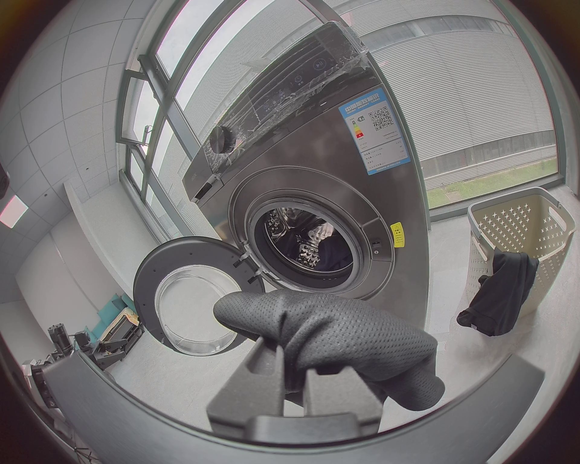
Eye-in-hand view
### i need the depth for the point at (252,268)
Estimated at 50.6 cm.

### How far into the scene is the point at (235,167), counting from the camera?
Roughly 31.7 cm from the viewpoint.

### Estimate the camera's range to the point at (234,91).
Estimated at 87.0 cm.

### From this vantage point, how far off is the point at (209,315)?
It's about 44.7 cm away.

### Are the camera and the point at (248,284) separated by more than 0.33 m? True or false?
True.

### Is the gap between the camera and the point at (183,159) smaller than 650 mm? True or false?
False.

